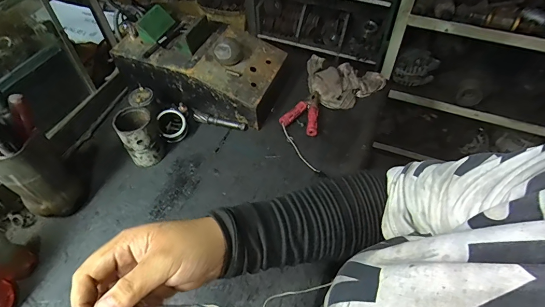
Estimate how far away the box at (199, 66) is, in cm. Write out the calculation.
Endpoints: (120, 39), (279, 95)
True size ≈ 37.8 cm
Apparent size = √((279 - 120)² + (95 - 39)²) = 169 px
Focal length ≈ 340 px
Depth = focal length · true size / apparent size = 340 · 37.8 / 169 = 76.0 cm
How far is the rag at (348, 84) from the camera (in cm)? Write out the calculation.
Endpoints: (306, 67), (384, 86)
True size ≈ 18.9 cm
Apparent size = √((384 - 306)² + (86 - 67)²) = 80 px
Depth = focal length · true size / apparent size = 340 · 18.9 / 80 = 80.3 cm
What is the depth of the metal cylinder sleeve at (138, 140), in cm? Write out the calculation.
Endpoints: (125, 107), (157, 163)
True size ≈ 12.7 cm
Apparent size = √((157 - 125)² + (163 - 107)²) = 64 px
Depth = focal length · true size / apparent size = 340 · 12.7 / 64 = 67.5 cm
